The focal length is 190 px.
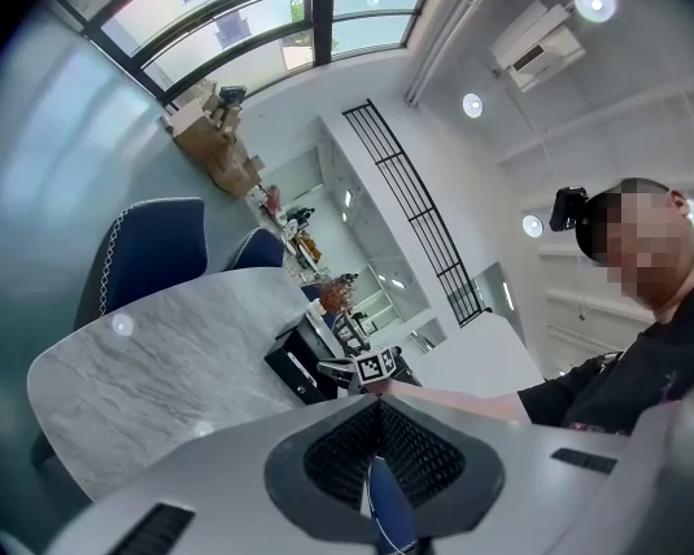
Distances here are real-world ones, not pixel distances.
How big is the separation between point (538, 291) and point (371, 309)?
16.958 feet

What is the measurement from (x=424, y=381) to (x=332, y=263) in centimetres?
445.5

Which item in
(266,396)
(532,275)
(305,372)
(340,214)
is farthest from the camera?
(340,214)

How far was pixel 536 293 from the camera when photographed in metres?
3.95

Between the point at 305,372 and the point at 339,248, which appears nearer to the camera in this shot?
the point at 305,372

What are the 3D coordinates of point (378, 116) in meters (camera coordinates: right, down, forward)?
(0.569, -3.600, 3.696)

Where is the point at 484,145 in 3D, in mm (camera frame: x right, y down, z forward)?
(3161, -3295, 3594)

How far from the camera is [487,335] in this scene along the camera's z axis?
3.17 metres

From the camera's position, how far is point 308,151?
4.43 meters

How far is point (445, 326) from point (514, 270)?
237.6 cm

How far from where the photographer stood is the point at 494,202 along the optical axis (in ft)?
12.40

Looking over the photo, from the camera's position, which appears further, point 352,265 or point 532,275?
point 352,265

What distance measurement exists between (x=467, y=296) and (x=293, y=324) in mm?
4683

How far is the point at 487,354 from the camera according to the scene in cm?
285.7

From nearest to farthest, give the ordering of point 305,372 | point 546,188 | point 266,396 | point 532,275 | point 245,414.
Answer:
1. point 245,414
2. point 266,396
3. point 305,372
4. point 546,188
5. point 532,275

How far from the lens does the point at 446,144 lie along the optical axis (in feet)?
12.16

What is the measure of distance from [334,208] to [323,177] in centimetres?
100.3

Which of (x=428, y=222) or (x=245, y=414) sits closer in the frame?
(x=245, y=414)

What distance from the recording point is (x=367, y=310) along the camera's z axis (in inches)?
251.15

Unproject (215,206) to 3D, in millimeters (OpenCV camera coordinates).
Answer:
(-1835, -998, 2495)

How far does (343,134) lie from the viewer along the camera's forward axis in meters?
3.79

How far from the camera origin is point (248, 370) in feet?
1.21

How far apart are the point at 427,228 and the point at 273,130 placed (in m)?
3.77
